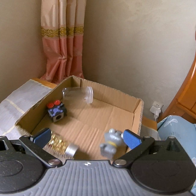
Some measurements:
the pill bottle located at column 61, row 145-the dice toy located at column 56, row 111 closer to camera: the pill bottle
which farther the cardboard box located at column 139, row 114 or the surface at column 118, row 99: the surface at column 118, row 99
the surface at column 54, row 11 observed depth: 40.1 centimeters
